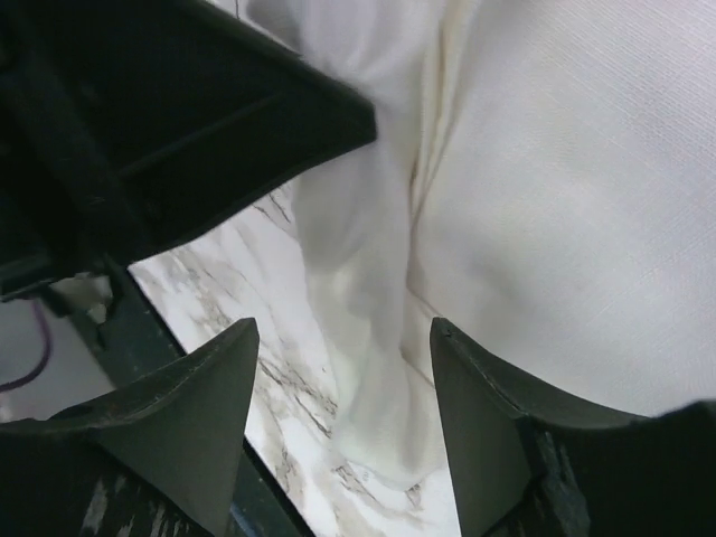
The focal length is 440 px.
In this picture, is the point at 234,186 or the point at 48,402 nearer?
the point at 234,186

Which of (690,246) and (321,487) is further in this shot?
(321,487)

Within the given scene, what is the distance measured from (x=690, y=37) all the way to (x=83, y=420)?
0.543 feet

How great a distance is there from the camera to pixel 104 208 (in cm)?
10.2

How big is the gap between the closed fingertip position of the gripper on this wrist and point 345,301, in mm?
54

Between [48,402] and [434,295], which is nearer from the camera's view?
[434,295]

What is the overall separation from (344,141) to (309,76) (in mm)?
24

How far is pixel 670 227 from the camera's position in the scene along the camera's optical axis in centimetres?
13.4

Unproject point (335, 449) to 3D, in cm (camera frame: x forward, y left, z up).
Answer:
(26.0, 1.5, -10.6)

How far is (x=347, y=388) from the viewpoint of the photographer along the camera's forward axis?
222 mm

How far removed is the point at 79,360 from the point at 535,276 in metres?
0.434

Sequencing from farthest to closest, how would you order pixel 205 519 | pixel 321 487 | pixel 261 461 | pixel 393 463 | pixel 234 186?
pixel 261 461
pixel 321 487
pixel 393 463
pixel 234 186
pixel 205 519

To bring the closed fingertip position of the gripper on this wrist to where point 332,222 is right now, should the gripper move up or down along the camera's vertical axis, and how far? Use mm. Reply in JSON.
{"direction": "up", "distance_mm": 41}

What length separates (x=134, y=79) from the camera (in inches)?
4.03

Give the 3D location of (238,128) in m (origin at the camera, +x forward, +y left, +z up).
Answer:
(0.121, 0.034, 0.039)

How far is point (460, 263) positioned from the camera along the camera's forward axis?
176 millimetres

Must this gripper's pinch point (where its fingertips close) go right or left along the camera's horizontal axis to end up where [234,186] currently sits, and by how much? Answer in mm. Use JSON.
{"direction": "left", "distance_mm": 31}

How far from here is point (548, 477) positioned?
0.184 feet

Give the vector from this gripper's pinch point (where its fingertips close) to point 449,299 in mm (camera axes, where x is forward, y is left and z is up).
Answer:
(35, -43, 8)

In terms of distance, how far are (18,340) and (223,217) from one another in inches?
20.69

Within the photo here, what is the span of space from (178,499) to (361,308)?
124 millimetres

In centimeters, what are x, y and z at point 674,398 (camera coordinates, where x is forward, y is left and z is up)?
(15.0, -10.8, -4.4)

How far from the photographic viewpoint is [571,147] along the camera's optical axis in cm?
14.1

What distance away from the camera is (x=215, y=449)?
0.103m

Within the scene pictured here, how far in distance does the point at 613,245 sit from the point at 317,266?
0.394 feet

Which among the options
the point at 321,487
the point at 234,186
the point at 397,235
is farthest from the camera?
the point at 321,487

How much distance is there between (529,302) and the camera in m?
0.166
